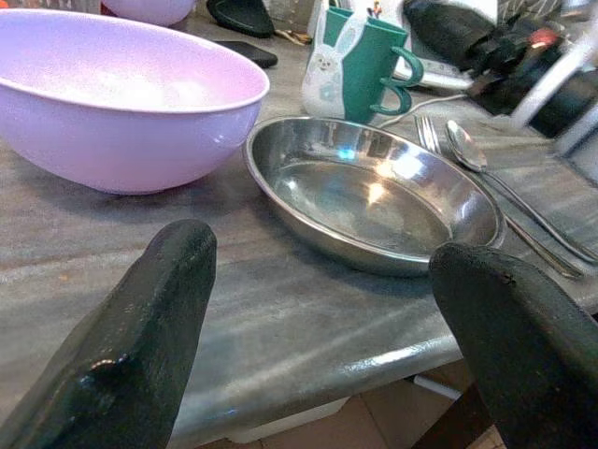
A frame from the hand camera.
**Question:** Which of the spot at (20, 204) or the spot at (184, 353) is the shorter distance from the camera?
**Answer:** the spot at (184, 353)

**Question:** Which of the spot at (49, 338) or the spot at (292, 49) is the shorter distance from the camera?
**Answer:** the spot at (49, 338)

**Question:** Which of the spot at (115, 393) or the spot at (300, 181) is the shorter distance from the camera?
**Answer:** the spot at (115, 393)

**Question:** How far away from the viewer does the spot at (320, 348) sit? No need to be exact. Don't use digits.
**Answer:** fifteen centimetres

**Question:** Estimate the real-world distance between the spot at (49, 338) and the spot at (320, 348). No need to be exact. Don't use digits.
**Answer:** ten centimetres

